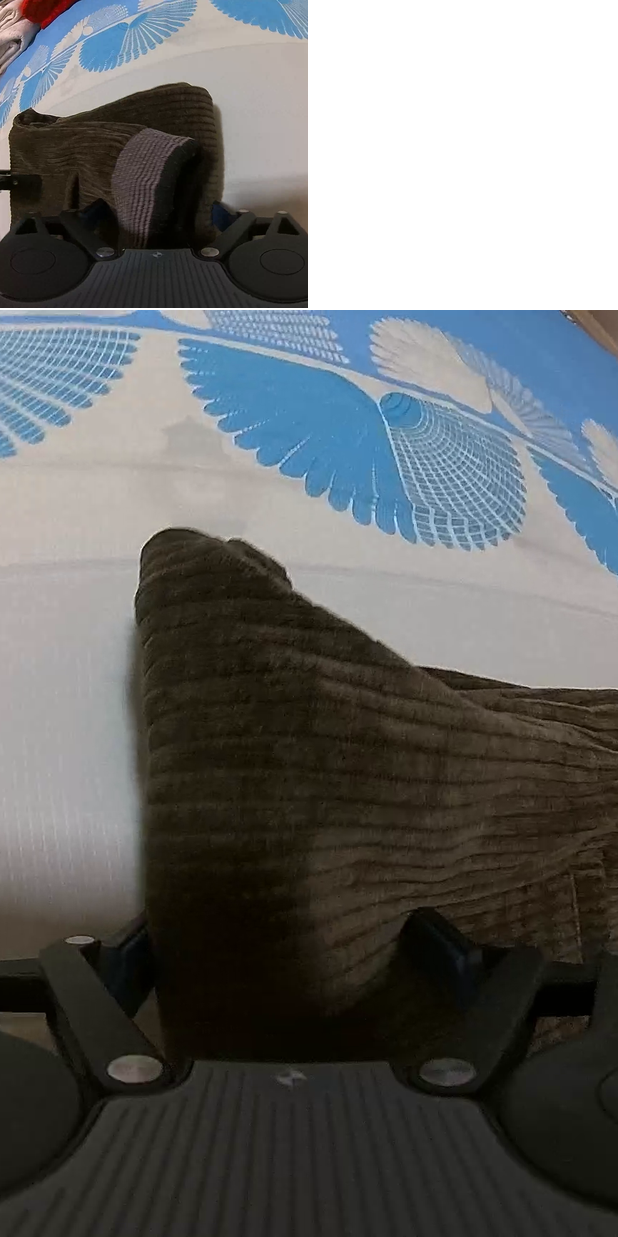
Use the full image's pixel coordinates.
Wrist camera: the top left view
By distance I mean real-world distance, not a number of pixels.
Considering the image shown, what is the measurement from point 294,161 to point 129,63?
10.78 inches

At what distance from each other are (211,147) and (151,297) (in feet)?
0.40

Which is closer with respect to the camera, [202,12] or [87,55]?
[202,12]

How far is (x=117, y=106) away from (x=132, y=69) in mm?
128

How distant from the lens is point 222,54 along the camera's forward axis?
7.91 inches

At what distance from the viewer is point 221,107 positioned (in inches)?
7.37

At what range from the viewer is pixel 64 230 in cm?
7.3

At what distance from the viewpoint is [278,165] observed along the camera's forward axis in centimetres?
14.9

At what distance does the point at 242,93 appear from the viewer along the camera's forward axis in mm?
180

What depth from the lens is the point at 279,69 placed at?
0.16 m

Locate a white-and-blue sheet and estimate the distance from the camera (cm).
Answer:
(278, 106), 15.9 cm

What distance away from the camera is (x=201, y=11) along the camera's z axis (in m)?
0.23

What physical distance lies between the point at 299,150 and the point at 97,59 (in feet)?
1.22

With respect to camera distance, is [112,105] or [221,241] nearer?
[221,241]

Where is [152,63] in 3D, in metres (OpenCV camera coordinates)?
(-0.003, -0.137, 0.246)

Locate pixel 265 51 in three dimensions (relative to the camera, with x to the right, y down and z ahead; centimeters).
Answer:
(14.9, -14.0, 17.5)

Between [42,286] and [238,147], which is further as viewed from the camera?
[238,147]

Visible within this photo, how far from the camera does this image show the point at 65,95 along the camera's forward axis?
0.33 m
